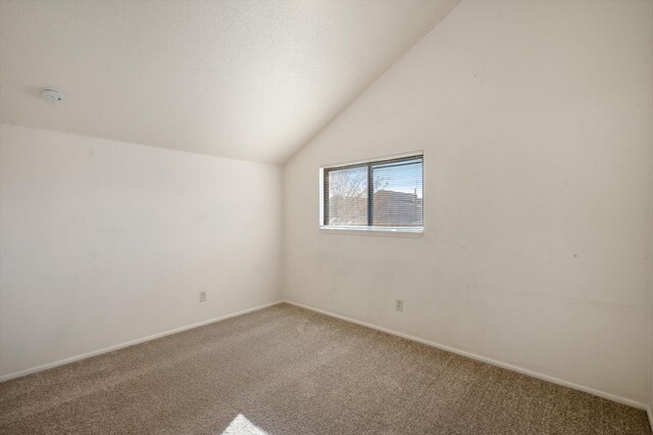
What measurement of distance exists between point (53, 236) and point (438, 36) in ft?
12.0

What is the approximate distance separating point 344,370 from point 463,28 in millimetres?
3007

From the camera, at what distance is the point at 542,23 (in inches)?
90.8

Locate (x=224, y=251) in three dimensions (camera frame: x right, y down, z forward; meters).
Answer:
(-1.19, 0.40, 3.67)

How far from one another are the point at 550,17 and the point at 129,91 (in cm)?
317

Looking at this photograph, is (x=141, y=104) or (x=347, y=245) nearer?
(x=141, y=104)

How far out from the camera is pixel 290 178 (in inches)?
165

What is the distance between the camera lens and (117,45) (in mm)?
2035

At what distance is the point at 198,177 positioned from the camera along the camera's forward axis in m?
3.42

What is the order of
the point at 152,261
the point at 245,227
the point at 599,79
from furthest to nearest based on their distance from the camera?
1. the point at 245,227
2. the point at 152,261
3. the point at 599,79

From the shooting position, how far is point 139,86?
2.39 m

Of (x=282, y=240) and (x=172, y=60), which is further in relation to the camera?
(x=282, y=240)

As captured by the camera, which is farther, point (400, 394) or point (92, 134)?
point (92, 134)

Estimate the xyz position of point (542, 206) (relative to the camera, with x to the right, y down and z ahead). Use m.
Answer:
(1.59, -0.08, 2.31)

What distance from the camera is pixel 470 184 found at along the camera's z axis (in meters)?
2.64

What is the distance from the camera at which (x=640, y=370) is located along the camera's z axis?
6.48 feet

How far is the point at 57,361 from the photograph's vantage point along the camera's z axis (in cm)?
253

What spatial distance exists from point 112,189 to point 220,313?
1.74m

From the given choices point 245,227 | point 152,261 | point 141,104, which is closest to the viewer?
point 141,104

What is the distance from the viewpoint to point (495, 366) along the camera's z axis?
249 cm

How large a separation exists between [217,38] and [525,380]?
331 cm

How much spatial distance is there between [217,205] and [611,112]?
3.51 m

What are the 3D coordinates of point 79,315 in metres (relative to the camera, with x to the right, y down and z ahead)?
(-2.07, 0.82, 2.63)
